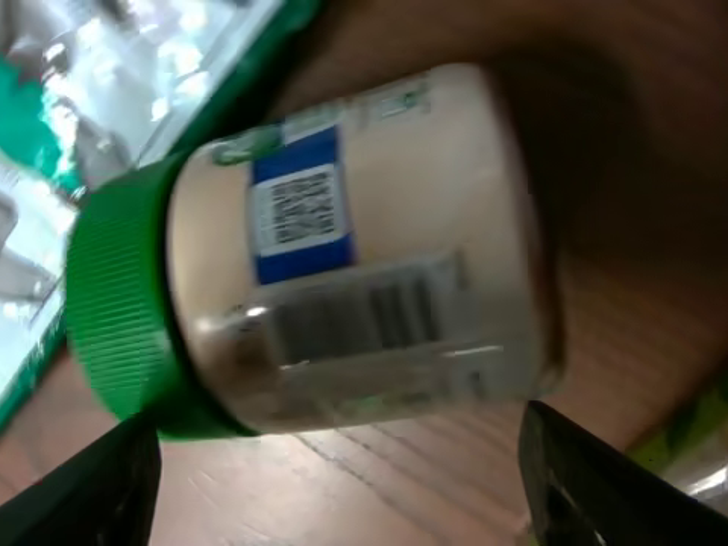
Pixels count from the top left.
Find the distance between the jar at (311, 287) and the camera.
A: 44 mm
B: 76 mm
B
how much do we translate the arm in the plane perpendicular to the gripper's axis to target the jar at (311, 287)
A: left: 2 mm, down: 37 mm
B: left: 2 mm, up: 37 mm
B
